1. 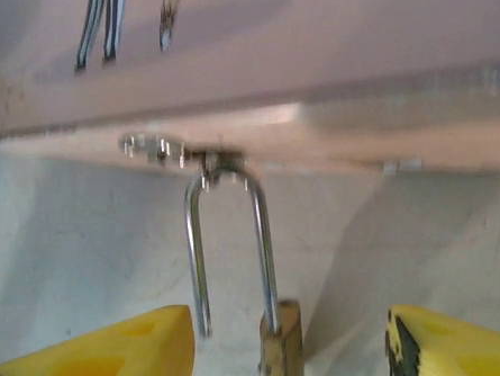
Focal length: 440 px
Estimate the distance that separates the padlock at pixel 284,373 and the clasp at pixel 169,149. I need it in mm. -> About 82 mm.
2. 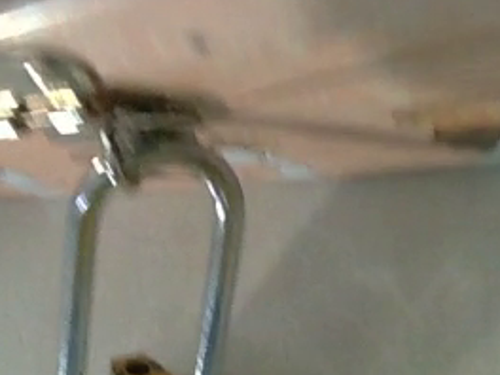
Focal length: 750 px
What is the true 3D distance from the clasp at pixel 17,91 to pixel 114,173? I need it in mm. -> I'd say 19 mm.
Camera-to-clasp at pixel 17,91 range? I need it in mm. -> Its depth is about 80 mm.
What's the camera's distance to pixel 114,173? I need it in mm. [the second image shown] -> Looks like 94 mm.
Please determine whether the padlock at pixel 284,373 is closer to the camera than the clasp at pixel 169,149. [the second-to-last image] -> Nope.
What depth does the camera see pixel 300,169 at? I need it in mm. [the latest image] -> Estimated at 134 mm.
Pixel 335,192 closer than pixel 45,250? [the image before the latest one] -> Yep.
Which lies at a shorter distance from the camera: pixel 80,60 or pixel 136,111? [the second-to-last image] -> Pixel 136,111 is nearer the lens.
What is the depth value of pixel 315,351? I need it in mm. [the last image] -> Roughly 136 mm.
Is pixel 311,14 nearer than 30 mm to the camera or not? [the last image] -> Nope.
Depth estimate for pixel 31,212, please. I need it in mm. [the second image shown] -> I'd say 177 mm.
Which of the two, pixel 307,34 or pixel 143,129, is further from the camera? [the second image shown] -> Pixel 143,129, by depth.
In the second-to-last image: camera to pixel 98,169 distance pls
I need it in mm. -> Maybe 274 mm.
